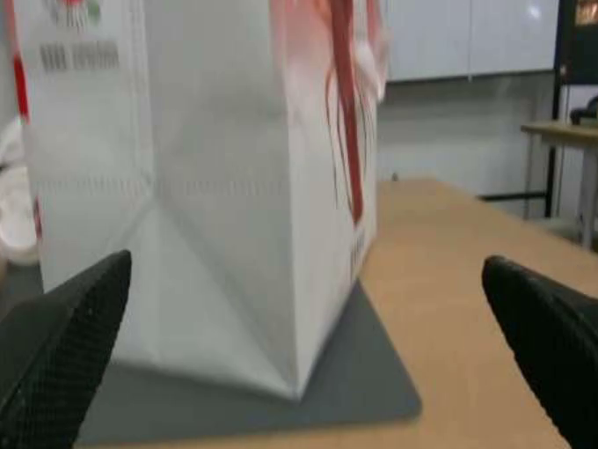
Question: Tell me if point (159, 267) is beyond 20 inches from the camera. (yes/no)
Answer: no

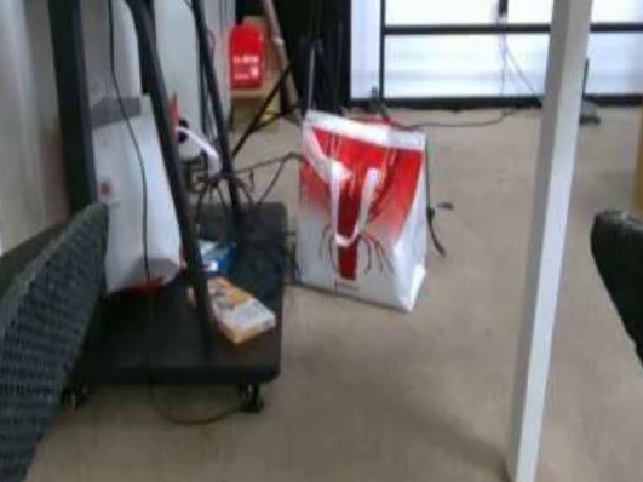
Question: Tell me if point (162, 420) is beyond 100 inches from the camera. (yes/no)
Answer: no

